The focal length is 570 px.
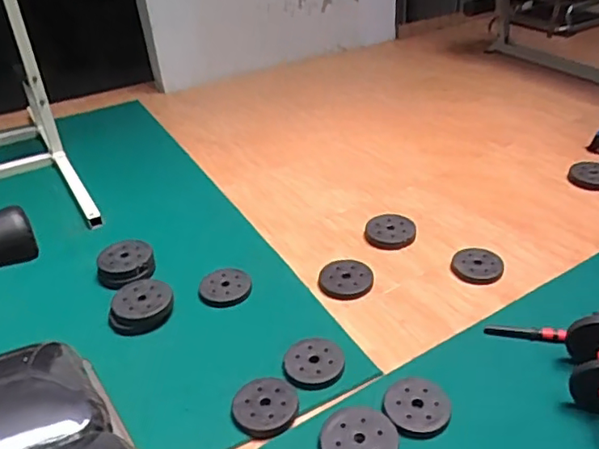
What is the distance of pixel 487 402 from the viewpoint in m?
1.443

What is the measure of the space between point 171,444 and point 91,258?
871mm

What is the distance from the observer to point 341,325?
1745 millimetres

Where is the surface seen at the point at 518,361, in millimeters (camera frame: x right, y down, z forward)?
(592, 370, 1537)

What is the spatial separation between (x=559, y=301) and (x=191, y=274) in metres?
1.148

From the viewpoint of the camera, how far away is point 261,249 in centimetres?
208.1

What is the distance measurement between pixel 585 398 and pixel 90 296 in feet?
5.492

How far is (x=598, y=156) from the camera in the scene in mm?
2197

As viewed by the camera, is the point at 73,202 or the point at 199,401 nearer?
the point at 199,401

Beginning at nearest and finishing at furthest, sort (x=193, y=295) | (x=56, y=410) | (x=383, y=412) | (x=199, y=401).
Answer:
(x=56, y=410) → (x=383, y=412) → (x=199, y=401) → (x=193, y=295)

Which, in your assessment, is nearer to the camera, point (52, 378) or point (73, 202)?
point (52, 378)

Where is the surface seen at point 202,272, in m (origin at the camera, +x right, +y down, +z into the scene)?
(-0.325, 0.161, 1.936)

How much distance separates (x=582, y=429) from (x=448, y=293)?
0.560 meters

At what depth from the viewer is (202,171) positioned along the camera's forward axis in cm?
266.8

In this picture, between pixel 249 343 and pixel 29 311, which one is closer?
pixel 249 343

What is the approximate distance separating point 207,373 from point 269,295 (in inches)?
12.63

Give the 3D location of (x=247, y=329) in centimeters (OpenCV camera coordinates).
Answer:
(-15.9, 32.6, 177.8)

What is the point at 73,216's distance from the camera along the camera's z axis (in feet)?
7.589

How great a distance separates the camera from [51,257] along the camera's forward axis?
2.170m

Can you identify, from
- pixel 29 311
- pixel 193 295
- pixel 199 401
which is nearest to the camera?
pixel 199 401

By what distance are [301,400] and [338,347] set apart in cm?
20.8

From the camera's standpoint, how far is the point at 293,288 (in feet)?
6.209

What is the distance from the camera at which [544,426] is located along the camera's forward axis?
1.383m
